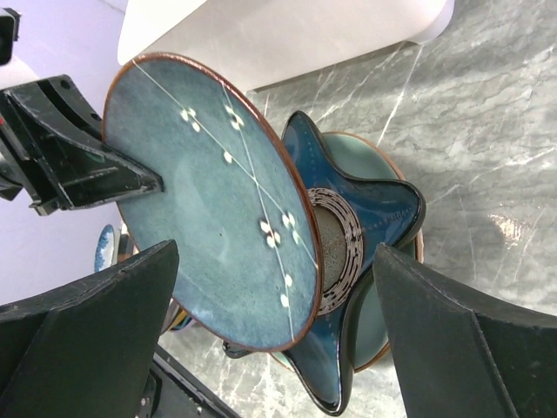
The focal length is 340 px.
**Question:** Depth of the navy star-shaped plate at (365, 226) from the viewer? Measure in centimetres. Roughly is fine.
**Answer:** 25 centimetres

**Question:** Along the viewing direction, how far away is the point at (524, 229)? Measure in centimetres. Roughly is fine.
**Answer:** 22 centimetres

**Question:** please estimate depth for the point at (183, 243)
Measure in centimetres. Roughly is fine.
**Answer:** 27 centimetres

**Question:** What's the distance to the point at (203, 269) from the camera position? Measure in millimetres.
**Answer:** 265 millimetres

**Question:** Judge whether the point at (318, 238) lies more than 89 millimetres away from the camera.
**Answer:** yes

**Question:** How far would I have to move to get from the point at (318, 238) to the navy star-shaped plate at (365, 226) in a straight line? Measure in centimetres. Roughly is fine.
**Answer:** 9 centimetres

